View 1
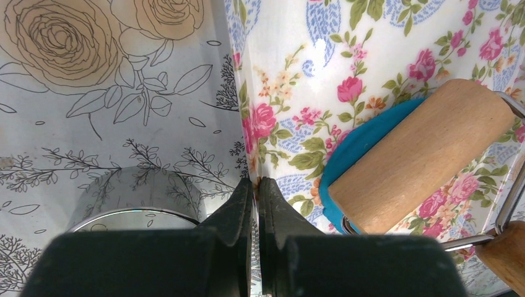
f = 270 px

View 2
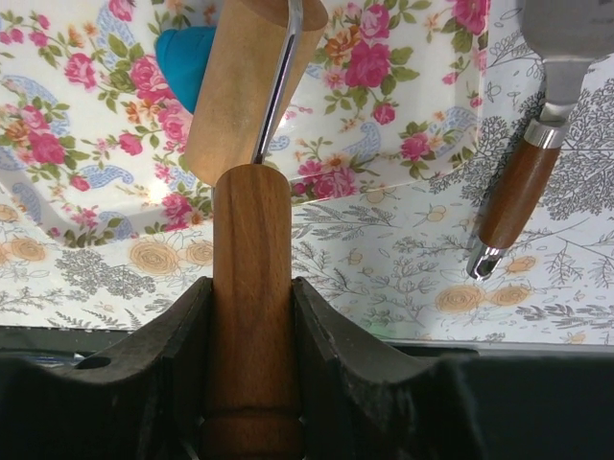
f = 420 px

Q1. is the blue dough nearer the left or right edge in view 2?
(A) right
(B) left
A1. (B) left

